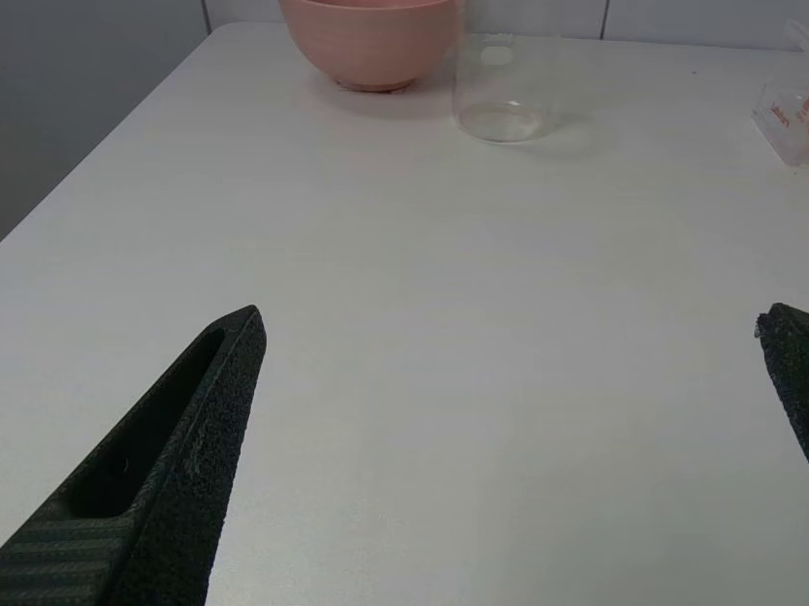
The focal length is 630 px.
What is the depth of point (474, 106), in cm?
46.9
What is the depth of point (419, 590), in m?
0.214
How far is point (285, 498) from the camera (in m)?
0.238
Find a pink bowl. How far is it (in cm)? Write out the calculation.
Pixel: (374, 42)
Opposite edges: (298, 46), (449, 46)
Apparent size = 449 - 298 = 151 px
Physical size ≈ 11.8 cm
Distance = focal length * physical size / apparent size = 630 * 11.8 / 151 = 49.2 cm
